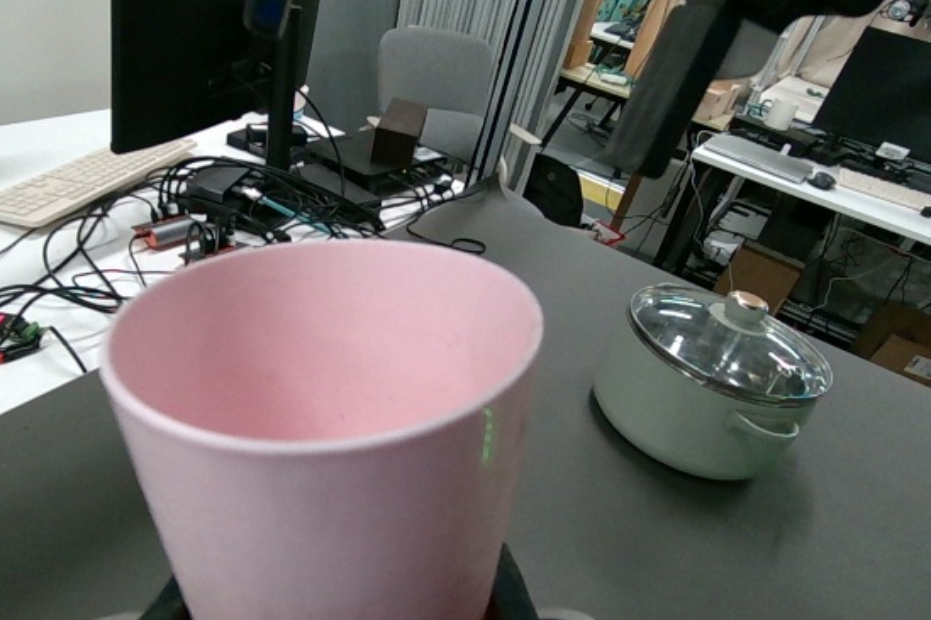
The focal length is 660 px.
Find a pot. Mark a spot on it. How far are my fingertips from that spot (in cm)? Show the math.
Where the fingertips would meet: at (352, 602), depth: about 16.4 cm
Pot: at (711, 383), depth: about 69.1 cm
Forward = object depth - fingertip depth = 69.1 - 16.4 = 52.7 cm
Right of the fingertips: about 34.6 cm
Down from the fingertips: about -3.1 cm
Distance = sqrt(forward^2 + right^2 + down^2) = sqrt(52.7^2 + 34.6^2 + (-3.1)^2) = 63.1 cm
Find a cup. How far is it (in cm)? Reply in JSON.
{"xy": [328, 448], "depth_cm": 7.5}
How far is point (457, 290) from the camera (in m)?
0.127
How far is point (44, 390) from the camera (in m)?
0.697
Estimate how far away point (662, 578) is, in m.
0.644
